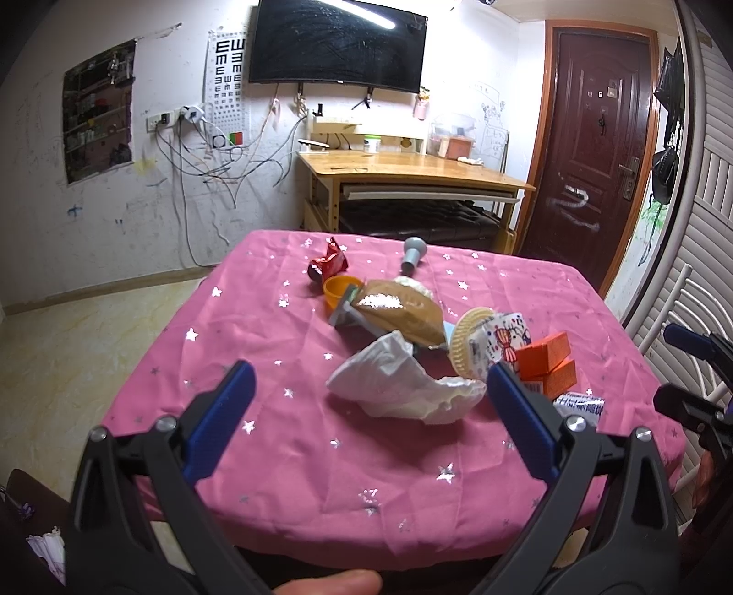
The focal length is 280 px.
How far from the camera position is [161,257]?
138.9 centimetres

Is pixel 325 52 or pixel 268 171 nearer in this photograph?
pixel 325 52

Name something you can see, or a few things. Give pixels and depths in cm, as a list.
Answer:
- pink tablecloth (274, 481): 13.5 cm
- crumpled white tissue (403, 389): 16.3 cm

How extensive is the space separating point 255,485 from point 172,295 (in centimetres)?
167.9

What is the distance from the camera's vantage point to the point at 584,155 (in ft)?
4.22

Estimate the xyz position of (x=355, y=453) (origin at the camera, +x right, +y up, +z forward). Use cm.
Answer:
(-1.0, -10.5, 15.9)

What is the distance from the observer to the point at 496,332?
0.687 ft

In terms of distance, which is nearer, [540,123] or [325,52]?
[325,52]

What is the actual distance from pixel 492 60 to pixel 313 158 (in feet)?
5.09

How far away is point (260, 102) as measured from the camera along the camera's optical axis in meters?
1.16

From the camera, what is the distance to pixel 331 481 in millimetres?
140

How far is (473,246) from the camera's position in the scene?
1414 mm

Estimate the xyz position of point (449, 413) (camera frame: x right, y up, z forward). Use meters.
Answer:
(0.050, -0.080, 0.164)

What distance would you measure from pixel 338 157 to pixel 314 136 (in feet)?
1.13

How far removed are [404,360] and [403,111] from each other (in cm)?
172.6

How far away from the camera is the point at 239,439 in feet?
0.51

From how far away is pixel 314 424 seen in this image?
0.572ft

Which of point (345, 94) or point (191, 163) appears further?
point (345, 94)
